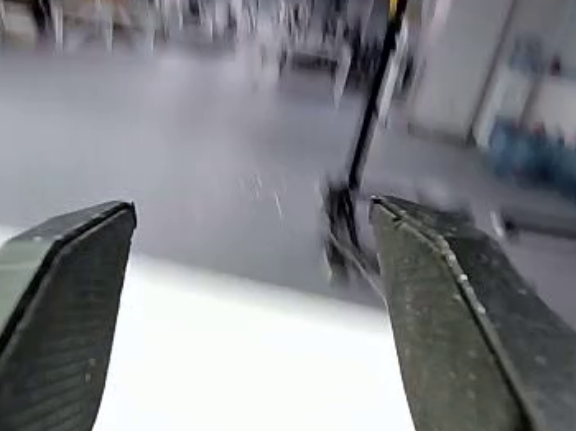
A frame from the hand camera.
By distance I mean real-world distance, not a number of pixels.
The vector from point (112, 272) to point (25, 323) has a length of 3 cm.
The actual distance between point (55, 278) and point (463, 296) is close to 5 cm.
Between point (112, 272) and point (469, 328), the lens is nearest to point (469, 328).
